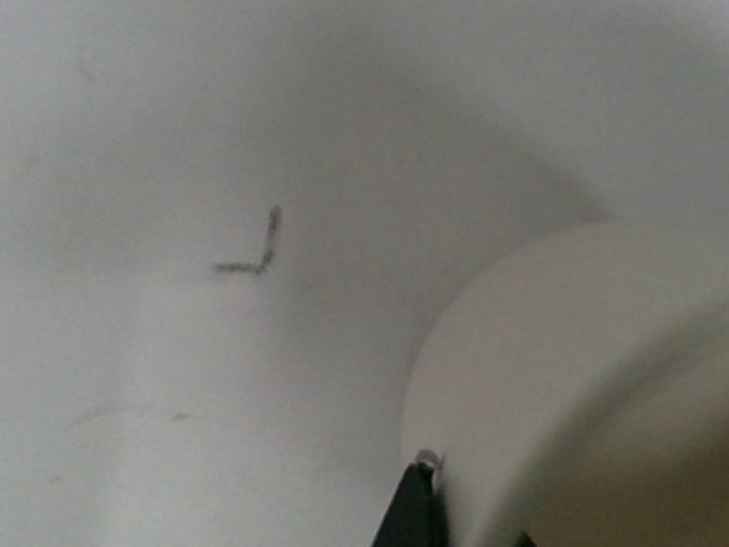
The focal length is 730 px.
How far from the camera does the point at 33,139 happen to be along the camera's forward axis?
15.4cm

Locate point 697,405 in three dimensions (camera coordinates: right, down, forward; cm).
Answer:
(7.4, 2.9, 16.1)

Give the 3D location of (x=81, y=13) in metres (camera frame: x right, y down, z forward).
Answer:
(-0.059, -0.054, 0.154)

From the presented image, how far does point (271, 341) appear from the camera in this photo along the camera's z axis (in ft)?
0.525

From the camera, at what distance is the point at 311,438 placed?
0.162 meters

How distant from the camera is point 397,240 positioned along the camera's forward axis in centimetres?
16.3

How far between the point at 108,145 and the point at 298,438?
7.5 centimetres

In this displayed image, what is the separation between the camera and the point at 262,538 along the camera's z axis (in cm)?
16.1

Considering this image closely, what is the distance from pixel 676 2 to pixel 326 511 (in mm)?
139

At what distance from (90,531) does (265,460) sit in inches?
1.64

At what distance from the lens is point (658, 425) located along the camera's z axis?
0.528 feet

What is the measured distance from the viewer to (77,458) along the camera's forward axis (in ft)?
0.513

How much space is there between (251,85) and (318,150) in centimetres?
2.0

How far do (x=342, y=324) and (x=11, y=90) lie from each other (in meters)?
0.085

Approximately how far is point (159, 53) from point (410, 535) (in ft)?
0.386

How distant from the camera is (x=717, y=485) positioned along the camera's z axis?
0.160 metres

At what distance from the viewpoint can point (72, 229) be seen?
0.155 meters

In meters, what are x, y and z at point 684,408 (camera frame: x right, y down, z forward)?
(0.071, 0.030, 0.161)
